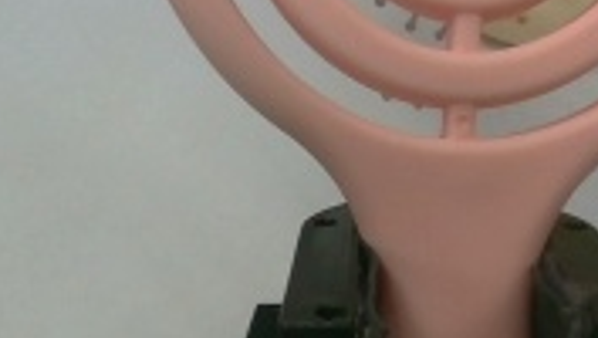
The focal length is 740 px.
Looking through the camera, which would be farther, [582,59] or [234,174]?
[234,174]

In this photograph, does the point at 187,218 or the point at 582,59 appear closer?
the point at 582,59

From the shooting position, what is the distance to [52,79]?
0.260 meters

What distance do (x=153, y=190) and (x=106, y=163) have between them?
0.019 meters

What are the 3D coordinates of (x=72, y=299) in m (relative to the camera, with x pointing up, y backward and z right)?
(-0.036, -0.207, -0.062)

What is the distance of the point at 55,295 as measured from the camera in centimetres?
20.8

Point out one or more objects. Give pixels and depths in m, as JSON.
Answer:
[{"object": "pink handle", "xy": [451, 332], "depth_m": 0.081}]

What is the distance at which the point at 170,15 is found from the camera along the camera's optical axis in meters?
0.278

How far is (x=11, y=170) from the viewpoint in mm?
236

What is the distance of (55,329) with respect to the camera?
201mm

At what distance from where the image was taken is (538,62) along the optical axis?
69 mm

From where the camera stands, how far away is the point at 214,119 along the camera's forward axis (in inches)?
9.68

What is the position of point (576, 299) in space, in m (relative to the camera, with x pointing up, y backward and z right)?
(-0.014, -0.074, 0.029)

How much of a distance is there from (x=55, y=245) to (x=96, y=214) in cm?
1.4

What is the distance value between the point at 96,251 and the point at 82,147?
41 mm

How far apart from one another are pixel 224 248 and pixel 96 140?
6.0 cm

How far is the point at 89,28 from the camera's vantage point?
275mm
